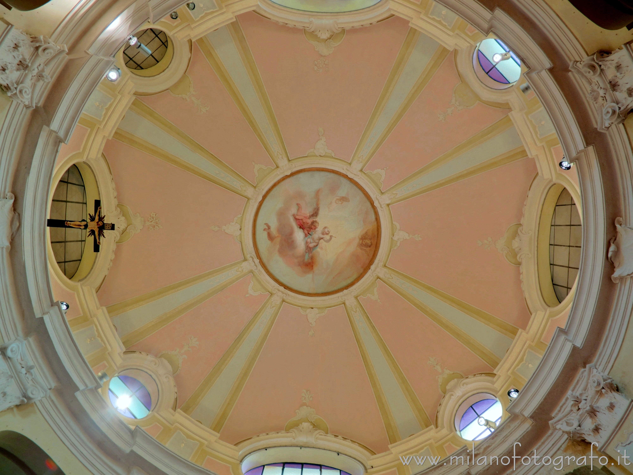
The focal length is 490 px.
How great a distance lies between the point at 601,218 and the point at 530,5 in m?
3.33

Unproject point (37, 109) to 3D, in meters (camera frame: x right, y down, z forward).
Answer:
(-3.97, -1.82, 7.00)

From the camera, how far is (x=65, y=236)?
11305 mm

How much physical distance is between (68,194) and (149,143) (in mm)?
2829

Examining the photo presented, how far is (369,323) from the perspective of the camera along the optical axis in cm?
1472

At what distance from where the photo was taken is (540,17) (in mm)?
7047

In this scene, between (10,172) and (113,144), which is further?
(113,144)

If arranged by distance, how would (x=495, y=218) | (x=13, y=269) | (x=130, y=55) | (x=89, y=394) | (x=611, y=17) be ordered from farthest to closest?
1. (x=495, y=218)
2. (x=130, y=55)
3. (x=89, y=394)
4. (x=13, y=269)
5. (x=611, y=17)

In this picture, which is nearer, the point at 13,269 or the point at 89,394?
the point at 13,269

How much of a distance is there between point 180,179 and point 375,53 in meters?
6.31

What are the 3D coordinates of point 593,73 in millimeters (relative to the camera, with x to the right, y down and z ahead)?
(3729, -2202, 6633)

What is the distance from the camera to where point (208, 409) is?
1296 centimetres

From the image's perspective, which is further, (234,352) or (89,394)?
(234,352)

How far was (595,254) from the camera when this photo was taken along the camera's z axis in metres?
7.89

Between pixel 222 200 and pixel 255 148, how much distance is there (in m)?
1.81

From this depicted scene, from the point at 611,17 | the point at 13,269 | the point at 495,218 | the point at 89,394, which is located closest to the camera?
the point at 611,17

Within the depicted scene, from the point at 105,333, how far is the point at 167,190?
427cm

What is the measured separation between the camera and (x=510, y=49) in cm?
766

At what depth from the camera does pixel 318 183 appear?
14945 mm

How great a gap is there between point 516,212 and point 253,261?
7.59 m

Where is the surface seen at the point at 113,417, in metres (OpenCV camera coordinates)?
(-3.86, 3.43, 9.37)

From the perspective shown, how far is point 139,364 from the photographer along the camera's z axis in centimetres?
1227

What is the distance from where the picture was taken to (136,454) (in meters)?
9.62
